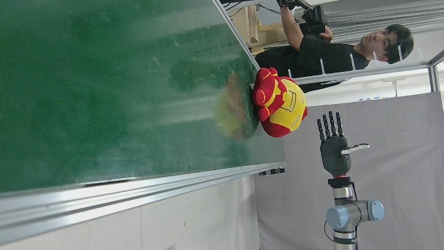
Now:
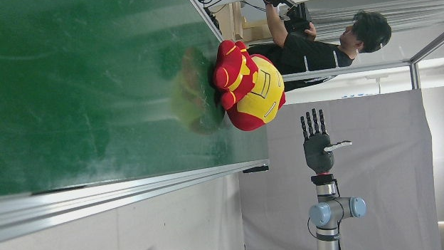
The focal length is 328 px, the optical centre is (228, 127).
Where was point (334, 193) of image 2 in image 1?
[351, 196]
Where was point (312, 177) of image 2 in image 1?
[329, 180]
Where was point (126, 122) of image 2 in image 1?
[161, 122]
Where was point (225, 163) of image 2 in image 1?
[246, 164]
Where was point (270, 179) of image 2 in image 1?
[286, 182]
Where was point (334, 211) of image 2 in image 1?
[351, 215]
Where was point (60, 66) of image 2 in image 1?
[108, 68]
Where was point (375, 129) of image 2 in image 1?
[393, 132]
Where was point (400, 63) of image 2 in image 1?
[419, 65]
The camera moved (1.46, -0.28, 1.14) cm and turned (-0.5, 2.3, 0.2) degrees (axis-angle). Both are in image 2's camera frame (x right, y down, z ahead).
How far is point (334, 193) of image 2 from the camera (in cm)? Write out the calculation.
Same point in image 1: (351, 196)
Lens distortion: small
With the camera's turn undone = (351, 196) rotated by (0.5, -2.3, -0.2) degrees = (336, 192)
Parallax in x = 336 − 334 = 2 px, too small to triangulate
Depth ≈ 125.6 cm
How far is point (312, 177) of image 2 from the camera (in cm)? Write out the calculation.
Same point in image 1: (329, 180)
Lens distortion: small
With the camera's turn undone = (329, 180) rotated by (0.5, -2.3, -0.2) degrees = (315, 176)
Parallax in x = 315 − 312 = 3 px, too small to triangulate
Depth ≈ 129.4 cm
